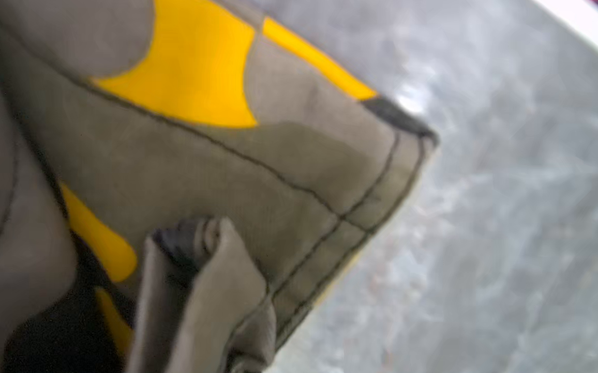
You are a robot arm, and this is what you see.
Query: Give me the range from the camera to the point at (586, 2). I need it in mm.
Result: Approximately 87 millimetres
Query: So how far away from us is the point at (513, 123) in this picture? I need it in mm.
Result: Approximately 76 millimetres
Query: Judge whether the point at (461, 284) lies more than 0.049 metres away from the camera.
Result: Yes
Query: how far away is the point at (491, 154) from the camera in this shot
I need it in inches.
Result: Approximately 3 inches
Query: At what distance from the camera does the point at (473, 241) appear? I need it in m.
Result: Approximately 0.09 metres
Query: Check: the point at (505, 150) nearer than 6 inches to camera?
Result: Yes
